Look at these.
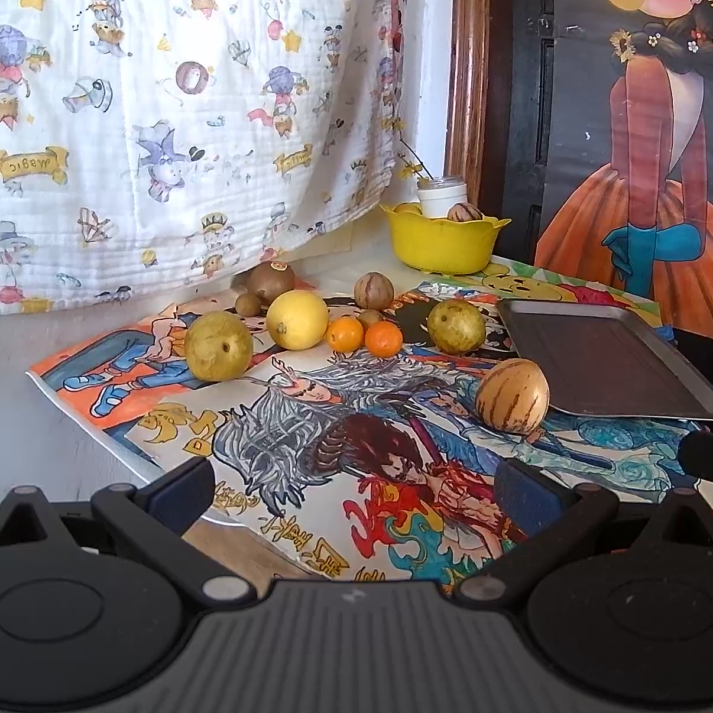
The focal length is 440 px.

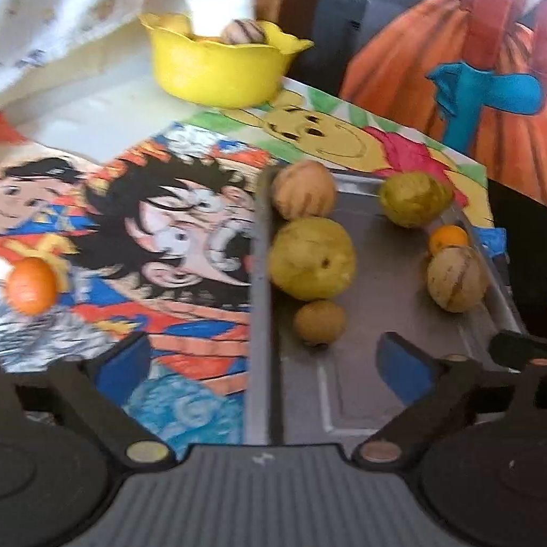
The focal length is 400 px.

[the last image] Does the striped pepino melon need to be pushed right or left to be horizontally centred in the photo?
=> left
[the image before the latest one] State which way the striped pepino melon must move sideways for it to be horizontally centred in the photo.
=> left
